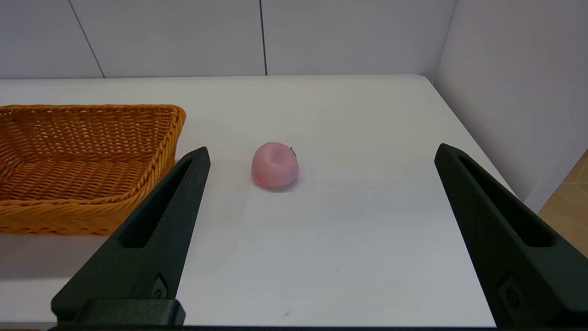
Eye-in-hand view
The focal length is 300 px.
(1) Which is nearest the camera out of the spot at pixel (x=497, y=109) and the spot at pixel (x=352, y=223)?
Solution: The nearer one is the spot at pixel (x=352, y=223).
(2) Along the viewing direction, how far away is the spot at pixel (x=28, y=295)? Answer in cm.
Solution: 29.1 cm from the camera.
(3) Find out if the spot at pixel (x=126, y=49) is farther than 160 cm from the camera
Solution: no
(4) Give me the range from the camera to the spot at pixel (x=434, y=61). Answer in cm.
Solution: Looks like 63.8 cm.
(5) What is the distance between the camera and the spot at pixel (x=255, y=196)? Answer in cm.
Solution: Depth: 38.4 cm.
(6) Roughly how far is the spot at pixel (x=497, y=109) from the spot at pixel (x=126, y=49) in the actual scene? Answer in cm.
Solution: Estimated: 73.1 cm.
